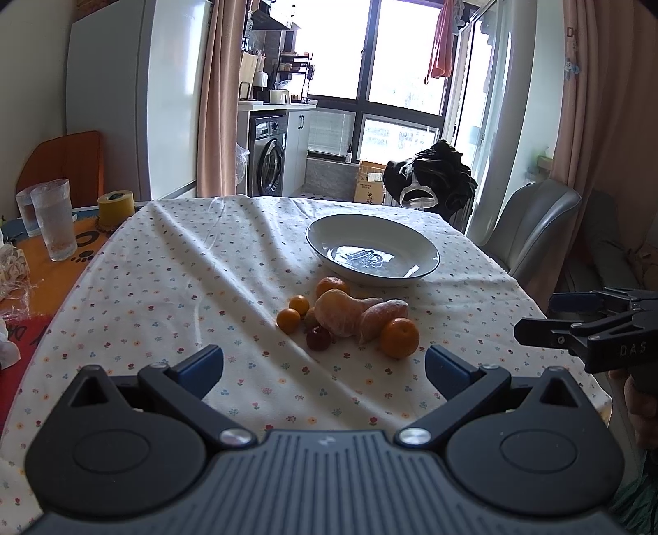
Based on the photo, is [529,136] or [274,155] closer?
[529,136]

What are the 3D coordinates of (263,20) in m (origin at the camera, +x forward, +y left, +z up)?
(1.555, 0.430, 1.771)

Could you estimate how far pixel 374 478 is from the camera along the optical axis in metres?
0.047

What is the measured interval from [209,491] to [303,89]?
119.65 inches

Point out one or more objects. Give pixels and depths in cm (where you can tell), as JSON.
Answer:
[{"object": "empty white bowl", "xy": [329, 243], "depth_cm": 48.7}, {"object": "yellow tape roll", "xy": [116, 205], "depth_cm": 48.1}, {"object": "whole orange", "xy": [399, 337], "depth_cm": 29.6}, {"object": "grey chair", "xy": [530, 230]}, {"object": "dark red fruit", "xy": [318, 338], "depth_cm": 30.5}, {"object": "flowered tablecloth", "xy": [205, 288], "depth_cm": 36.7}]

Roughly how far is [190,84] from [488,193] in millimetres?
1431

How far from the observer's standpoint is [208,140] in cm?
119.7

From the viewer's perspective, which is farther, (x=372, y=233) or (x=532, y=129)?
(x=532, y=129)

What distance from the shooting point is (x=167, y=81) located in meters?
0.843

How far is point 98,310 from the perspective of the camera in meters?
0.294

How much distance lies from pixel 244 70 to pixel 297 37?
4.732ft

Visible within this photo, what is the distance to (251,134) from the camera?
162.9 cm

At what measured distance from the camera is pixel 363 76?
2.420m

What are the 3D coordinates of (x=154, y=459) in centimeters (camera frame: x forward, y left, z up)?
(4.6, 3.4, -3.7)

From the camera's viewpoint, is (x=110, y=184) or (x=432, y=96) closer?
(x=110, y=184)

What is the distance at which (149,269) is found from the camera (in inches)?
15.10

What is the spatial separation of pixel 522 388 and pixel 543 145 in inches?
62.23

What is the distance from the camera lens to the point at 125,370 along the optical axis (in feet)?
0.792
